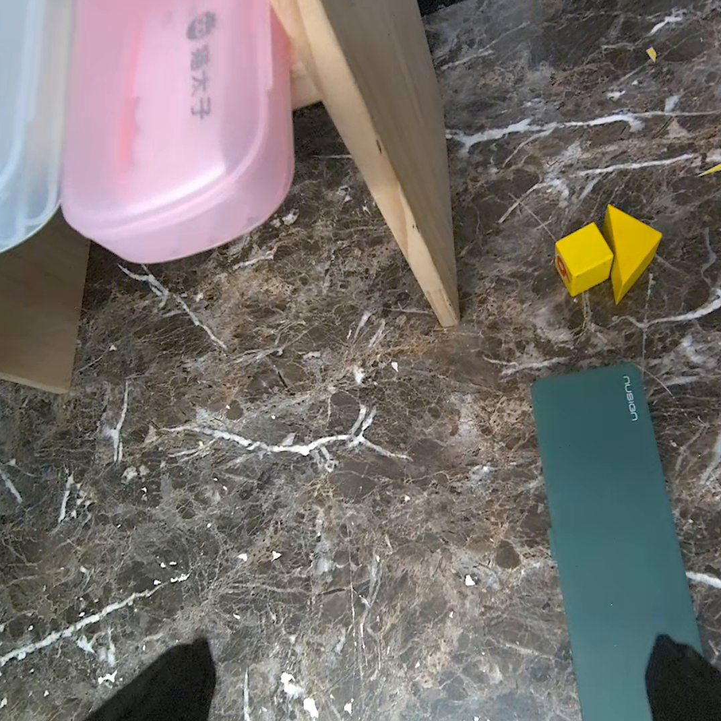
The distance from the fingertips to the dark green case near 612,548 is two hundred seven millimetres.
